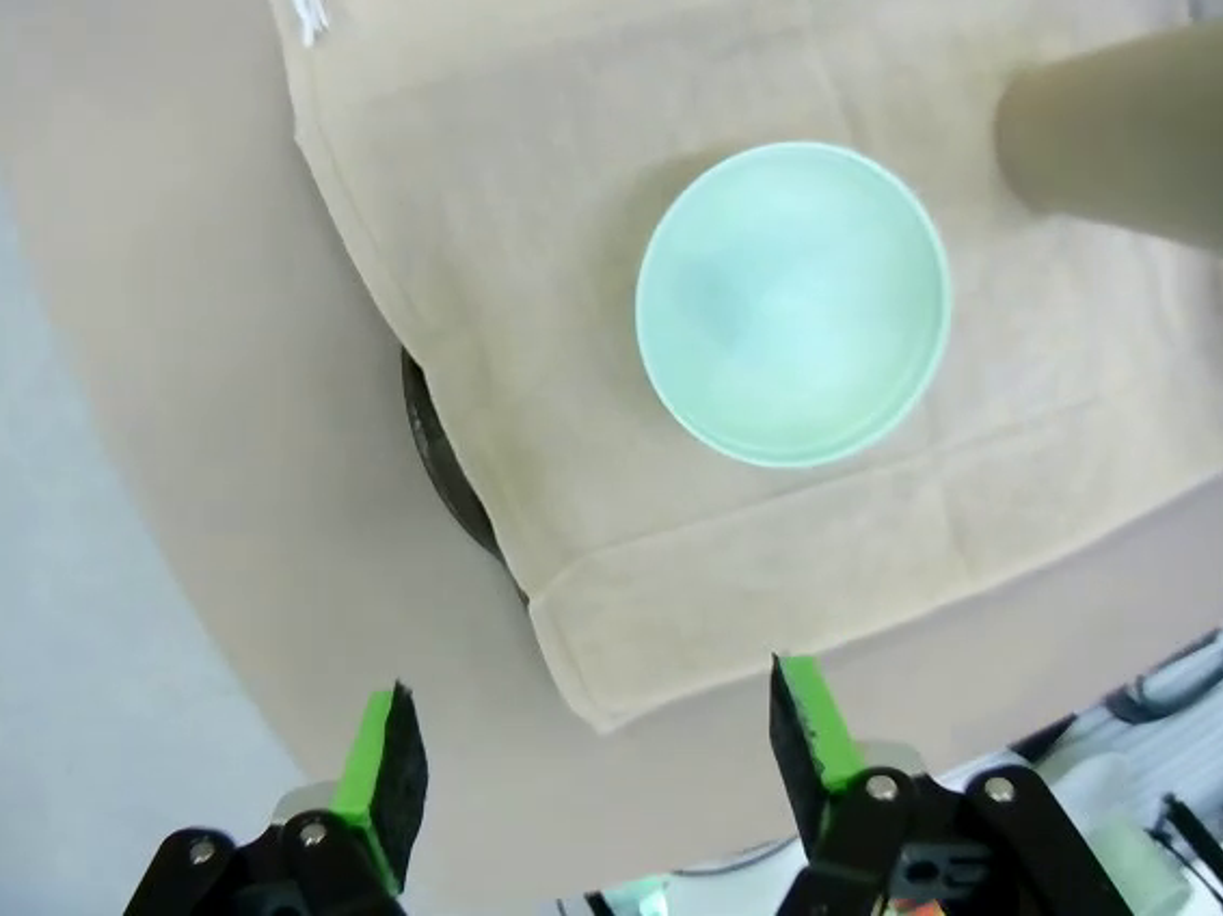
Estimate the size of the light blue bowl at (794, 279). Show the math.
Actual size ≈ 12.8 cm
Edge pixels: (793, 143), (793, 465)
Size in the image = 465 − 143 = 322 px
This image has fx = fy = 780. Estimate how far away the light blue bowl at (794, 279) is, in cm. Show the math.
Depth = focal length × actual size / size in the image = 780 × 12.8 / 322 = 31.0 cm
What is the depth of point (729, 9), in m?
0.28
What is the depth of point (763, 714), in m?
0.40
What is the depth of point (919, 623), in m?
0.39
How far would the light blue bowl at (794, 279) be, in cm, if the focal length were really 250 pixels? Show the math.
Depth = focal length × actual size / size in the image = 250 × 12.8 / 322 = 9.9 cm
